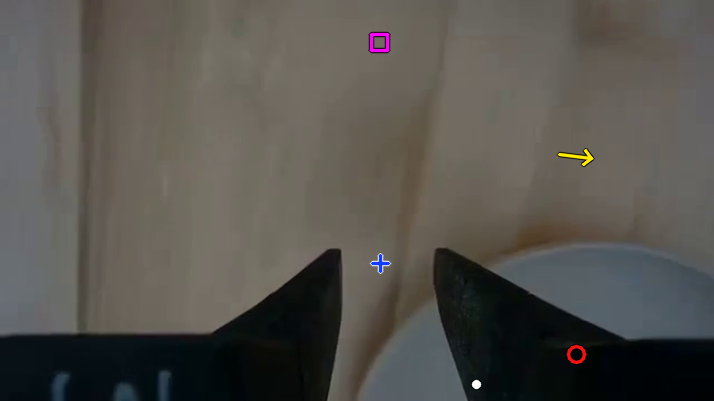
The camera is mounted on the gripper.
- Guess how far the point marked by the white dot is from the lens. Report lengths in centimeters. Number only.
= 7.6
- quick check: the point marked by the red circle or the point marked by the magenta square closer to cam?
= point marked by the red circle
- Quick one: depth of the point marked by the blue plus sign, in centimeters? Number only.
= 16.0
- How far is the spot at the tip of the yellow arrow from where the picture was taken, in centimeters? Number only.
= 15.6
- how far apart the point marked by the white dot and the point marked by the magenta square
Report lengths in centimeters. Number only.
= 12.3
